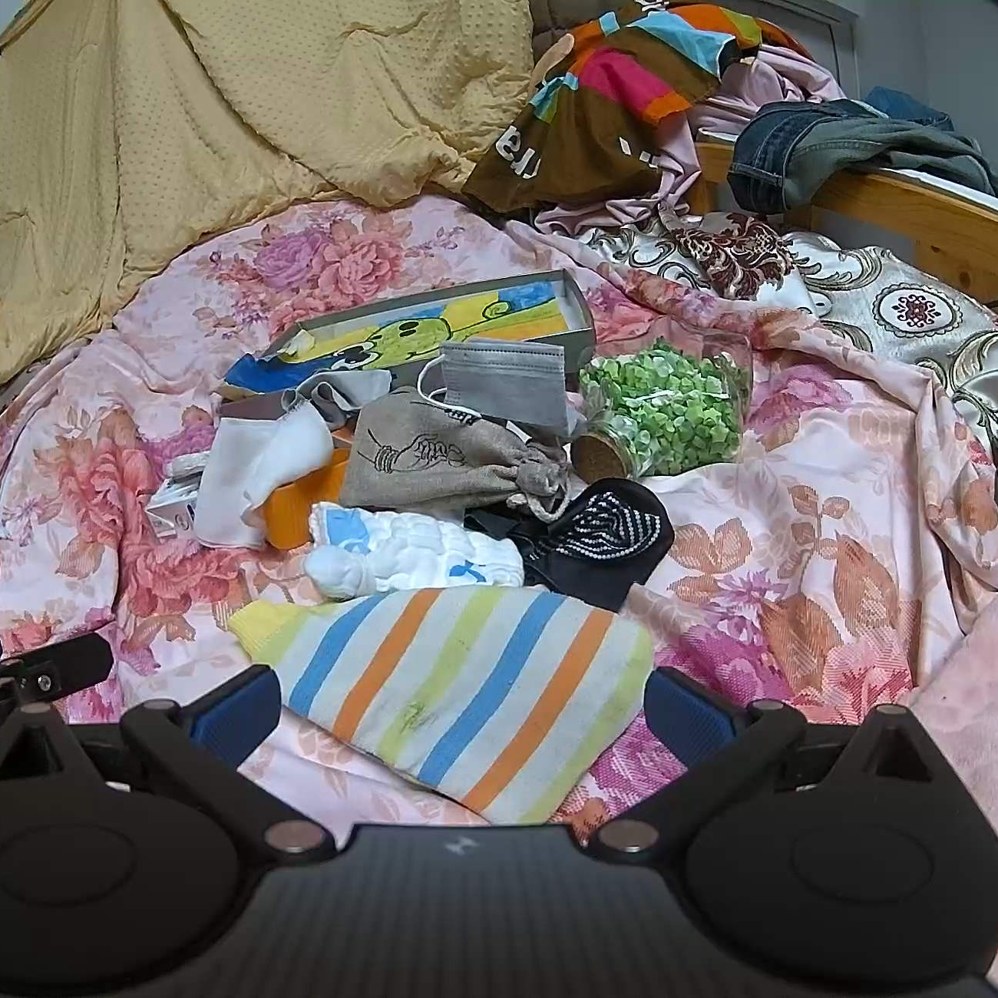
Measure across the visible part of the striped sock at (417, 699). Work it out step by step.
True size ≈ 8.9 cm
Edges: (385, 765), (474, 586)
Size in the image = √((474 - 385)² + (765 - 586)²) = 200 px
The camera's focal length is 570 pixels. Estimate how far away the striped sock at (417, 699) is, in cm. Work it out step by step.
Depth = focal length · true size / size in the image = 570 · 8.9 / 200 = 25.4 cm
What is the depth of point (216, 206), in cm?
77.2
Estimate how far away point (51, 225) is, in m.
0.802
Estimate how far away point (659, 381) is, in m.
0.387
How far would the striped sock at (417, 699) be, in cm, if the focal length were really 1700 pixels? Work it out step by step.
Depth = focal length · true size / size in the image = 1700 · 8.9 / 200 = 75.7 cm
